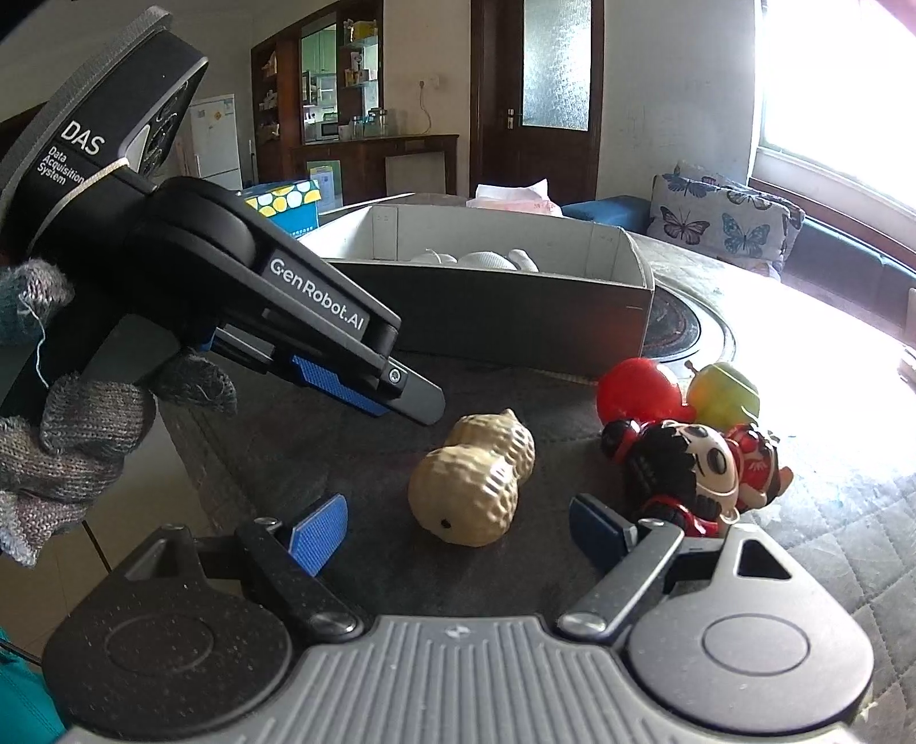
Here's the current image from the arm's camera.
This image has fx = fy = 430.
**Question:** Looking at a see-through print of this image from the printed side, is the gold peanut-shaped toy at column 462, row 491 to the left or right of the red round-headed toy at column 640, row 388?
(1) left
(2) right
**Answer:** (1) left

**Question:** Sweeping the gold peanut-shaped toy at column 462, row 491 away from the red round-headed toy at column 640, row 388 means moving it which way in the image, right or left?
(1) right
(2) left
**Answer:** (2) left

